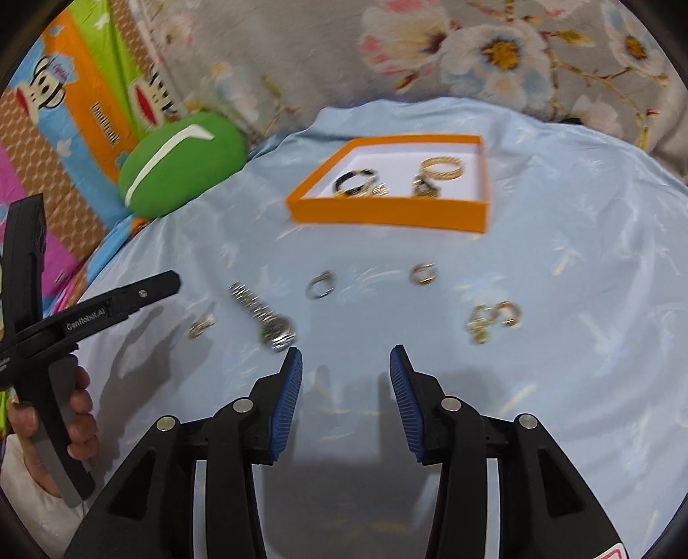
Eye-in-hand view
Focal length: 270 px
estimated depth of the spot at 365,194 = 281 mm
the green round cushion distance to camera = 481 mm
closer: the spot at 356,482 or the spot at 414,296 = the spot at 356,482
orange box position in the image = 387,212
distance camera to the silver watch = 196 mm
